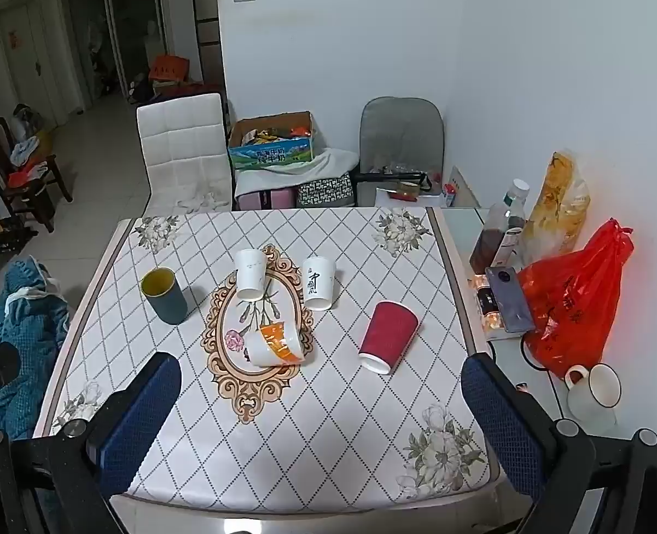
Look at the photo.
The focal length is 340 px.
Can you see the red cup?
yes
Quick one: depth of pixel (386, 104)? Tell me briefly.
Around 1.396 meters.
Estimate the camera's range to pixel (100, 239). Tell me briefly.
I'd say 1.832 meters.
Could you estimate how far the phone is from the camera? Tell me briefly.
Somewhere near 0.632 meters.
What is the direct line distance between pixel (461, 334) and the patterned table at (351, 456)? Tell me briefly.
Around 0.336 meters, point to point.
Do you have the red plastic bag in sight?
yes
